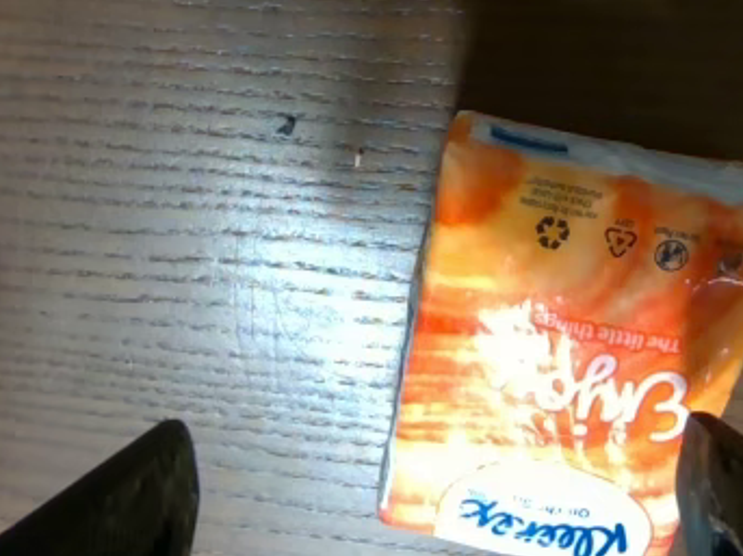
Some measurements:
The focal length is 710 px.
Report the orange packet at 607,252's offset above or below the gripper's aim line in the gripper frame. In meters, please.
Answer:
up by 0.026
Would moving the gripper 0.034 metres in its pointing direction leave it still before the orange packet at 607,252? Return a boolean.
Answer:
false
need to line the fingers up with the orange packet at 607,252, which way, left or right?
Answer:
right
